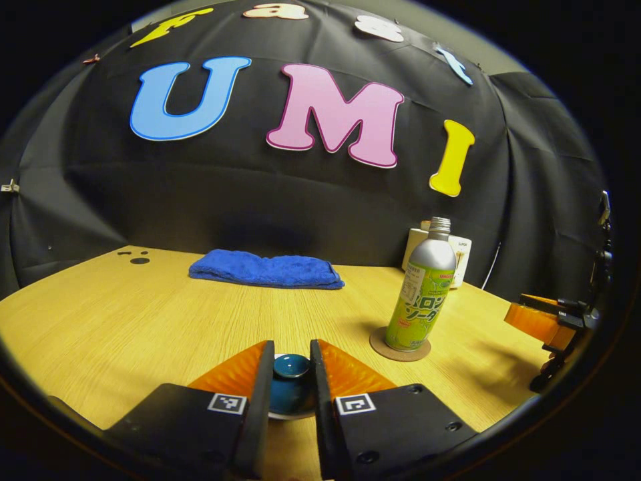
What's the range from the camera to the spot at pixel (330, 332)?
28 cm
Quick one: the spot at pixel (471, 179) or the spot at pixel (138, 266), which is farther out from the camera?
the spot at pixel (471, 179)
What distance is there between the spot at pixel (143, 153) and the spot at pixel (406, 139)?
78 cm
